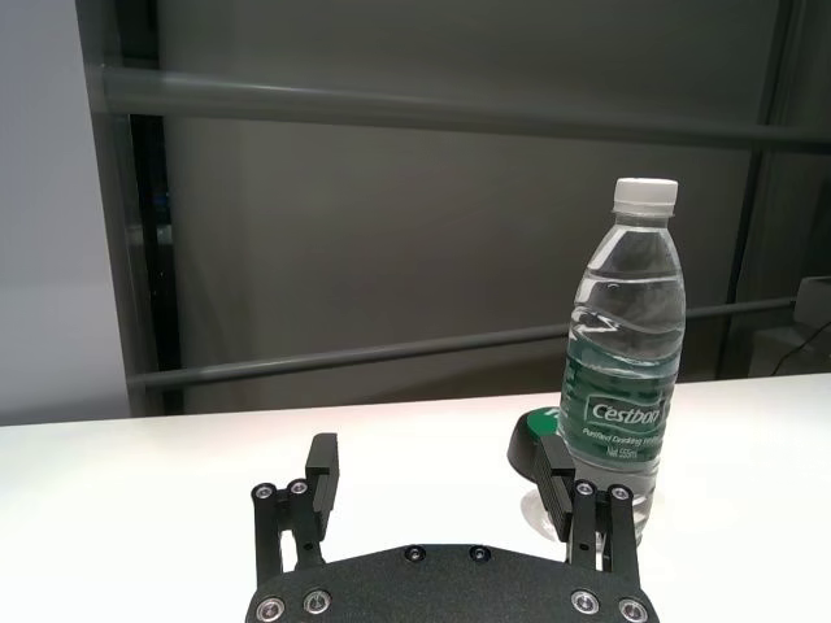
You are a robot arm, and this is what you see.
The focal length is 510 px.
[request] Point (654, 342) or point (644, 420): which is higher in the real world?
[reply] Point (654, 342) is higher.
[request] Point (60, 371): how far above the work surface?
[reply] Its height is 4.2cm.
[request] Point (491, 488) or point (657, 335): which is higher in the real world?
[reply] It's point (657, 335).
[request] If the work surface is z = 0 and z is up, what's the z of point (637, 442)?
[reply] It's 8.0cm up.
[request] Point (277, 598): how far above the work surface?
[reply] It's 14.4cm up.
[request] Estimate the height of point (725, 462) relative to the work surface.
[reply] It's 0.0cm up.
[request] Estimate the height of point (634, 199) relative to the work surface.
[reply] Its height is 21.7cm.
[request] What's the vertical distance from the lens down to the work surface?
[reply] The camera is at 22.4cm.
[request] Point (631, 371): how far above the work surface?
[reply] Its height is 12.4cm.
